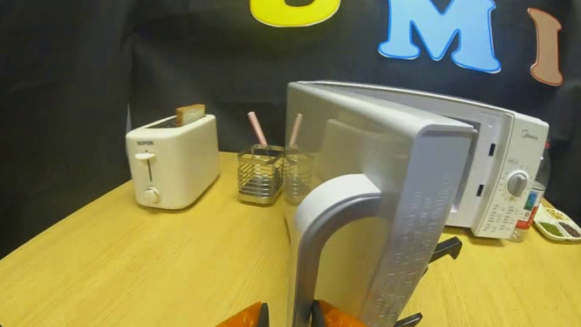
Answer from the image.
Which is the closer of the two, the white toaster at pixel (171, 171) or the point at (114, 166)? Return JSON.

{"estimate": "white toaster at pixel (171, 171)"}

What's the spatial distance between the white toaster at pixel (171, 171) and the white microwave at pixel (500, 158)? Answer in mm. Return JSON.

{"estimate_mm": 534}

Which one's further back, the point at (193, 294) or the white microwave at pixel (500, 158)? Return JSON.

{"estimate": "white microwave at pixel (500, 158)"}

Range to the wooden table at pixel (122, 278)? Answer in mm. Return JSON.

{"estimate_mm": 294}

